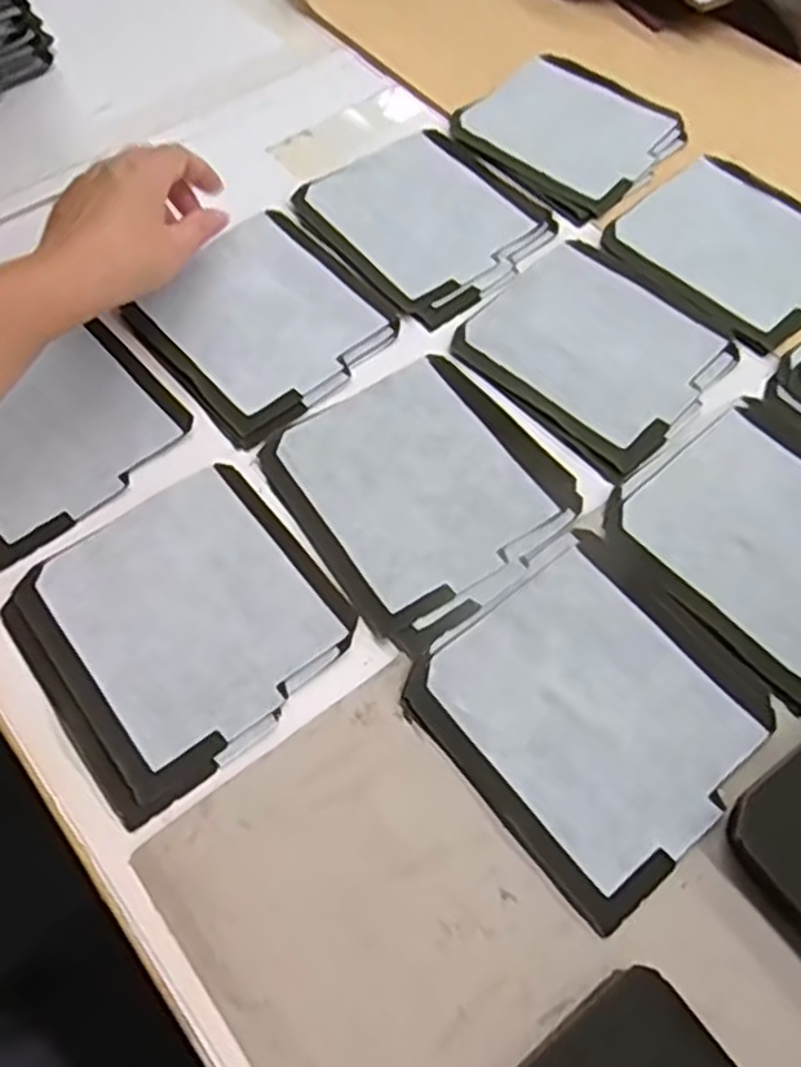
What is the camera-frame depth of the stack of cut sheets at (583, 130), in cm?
58.2
